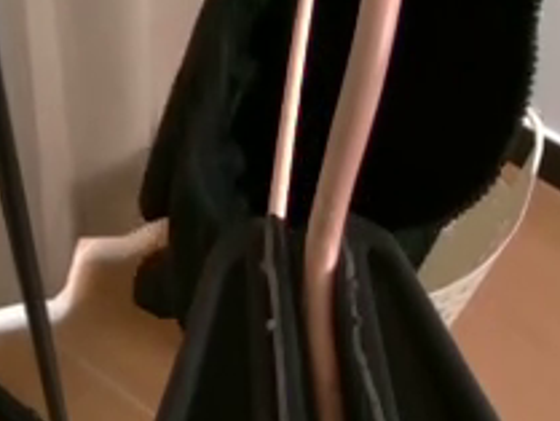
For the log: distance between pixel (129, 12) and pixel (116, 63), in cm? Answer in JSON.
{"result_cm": 8.3}
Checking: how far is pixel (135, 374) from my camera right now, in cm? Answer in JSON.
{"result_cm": 127.2}
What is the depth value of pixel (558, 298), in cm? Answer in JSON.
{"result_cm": 145.0}
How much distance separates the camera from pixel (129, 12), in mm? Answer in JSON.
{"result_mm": 1080}
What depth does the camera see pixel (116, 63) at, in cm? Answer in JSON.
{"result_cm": 114.0}
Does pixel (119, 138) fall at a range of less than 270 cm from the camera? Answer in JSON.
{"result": true}
